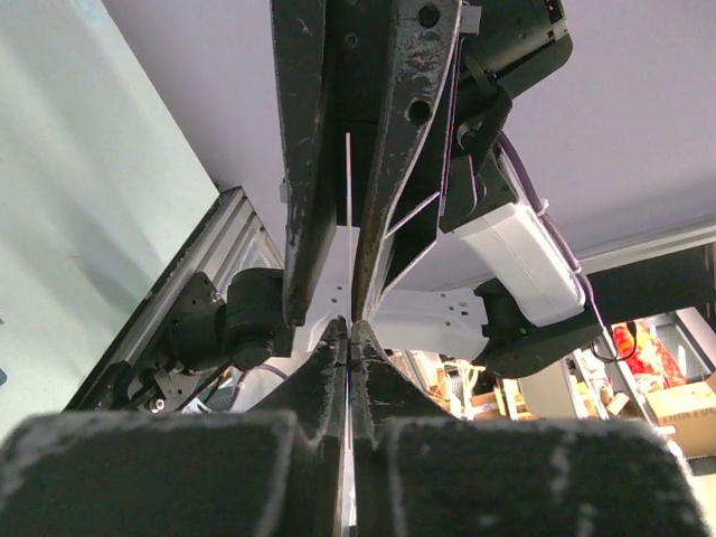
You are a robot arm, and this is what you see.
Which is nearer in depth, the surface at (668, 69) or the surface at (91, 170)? The surface at (91, 170).
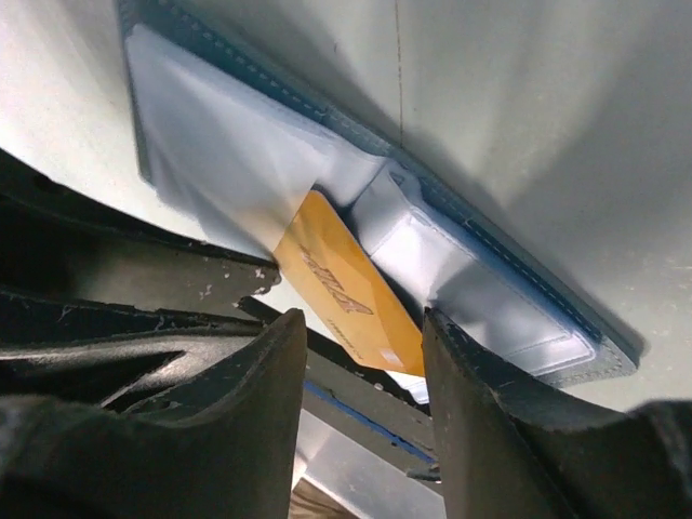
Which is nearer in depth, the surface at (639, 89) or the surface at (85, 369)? The surface at (639, 89).
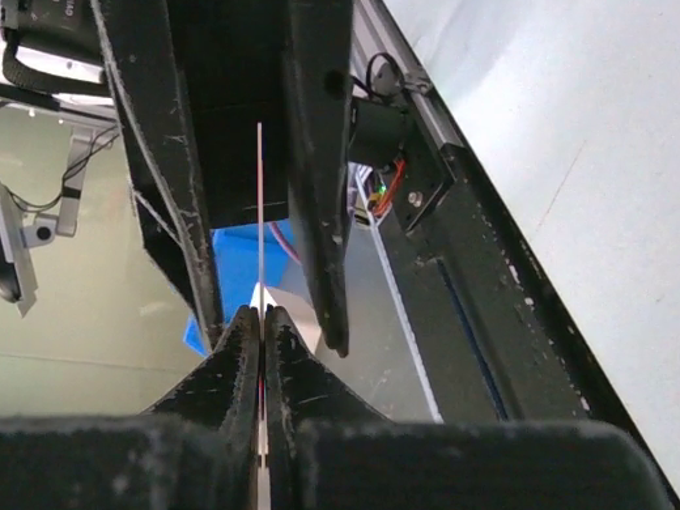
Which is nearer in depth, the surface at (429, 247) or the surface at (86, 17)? The surface at (86, 17).
